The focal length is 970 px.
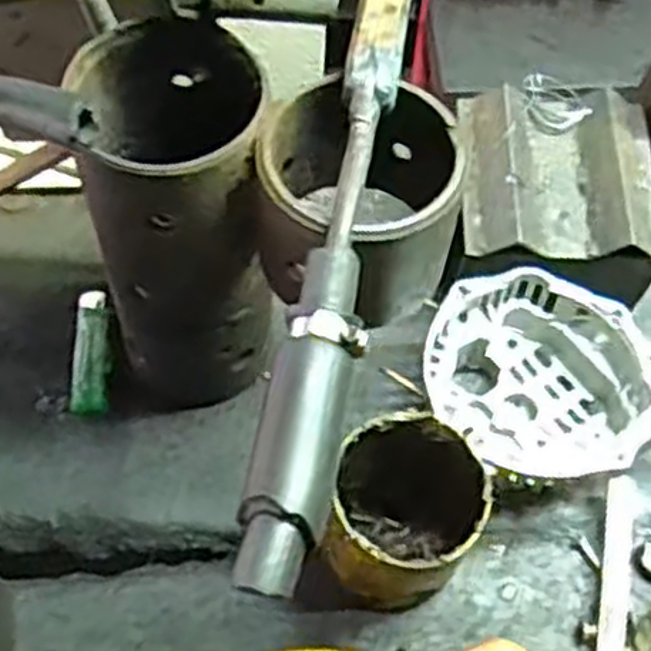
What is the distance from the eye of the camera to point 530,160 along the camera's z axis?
0.591m

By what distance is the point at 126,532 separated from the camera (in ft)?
1.859

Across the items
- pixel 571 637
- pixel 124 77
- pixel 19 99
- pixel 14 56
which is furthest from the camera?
pixel 14 56

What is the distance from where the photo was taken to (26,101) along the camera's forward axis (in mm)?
322

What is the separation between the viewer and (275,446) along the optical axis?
1.082 ft

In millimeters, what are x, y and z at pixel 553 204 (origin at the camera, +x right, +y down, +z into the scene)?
(137, -73, 579)

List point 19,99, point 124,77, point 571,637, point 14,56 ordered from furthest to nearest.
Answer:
point 14,56 → point 571,637 → point 124,77 → point 19,99

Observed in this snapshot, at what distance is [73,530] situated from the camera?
1.850 feet

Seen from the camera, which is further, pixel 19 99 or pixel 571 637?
pixel 571 637

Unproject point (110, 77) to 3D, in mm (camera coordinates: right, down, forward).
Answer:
(-100, -115, 446)

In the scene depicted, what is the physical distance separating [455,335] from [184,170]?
0.232 meters

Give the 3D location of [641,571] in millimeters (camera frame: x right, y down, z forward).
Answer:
(176, 137, 547)

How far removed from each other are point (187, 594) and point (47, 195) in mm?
278

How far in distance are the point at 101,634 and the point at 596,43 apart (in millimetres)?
718

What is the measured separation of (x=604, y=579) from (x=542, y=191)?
225 mm

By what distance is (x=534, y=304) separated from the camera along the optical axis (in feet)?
1.916

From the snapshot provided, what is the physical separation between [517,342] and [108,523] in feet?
0.883

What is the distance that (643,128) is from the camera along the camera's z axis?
23.87 inches

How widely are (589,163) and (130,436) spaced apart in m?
0.325

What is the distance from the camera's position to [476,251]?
0.566 meters

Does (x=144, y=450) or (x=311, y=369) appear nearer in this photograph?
(x=311, y=369)

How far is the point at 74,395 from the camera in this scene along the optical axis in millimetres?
584
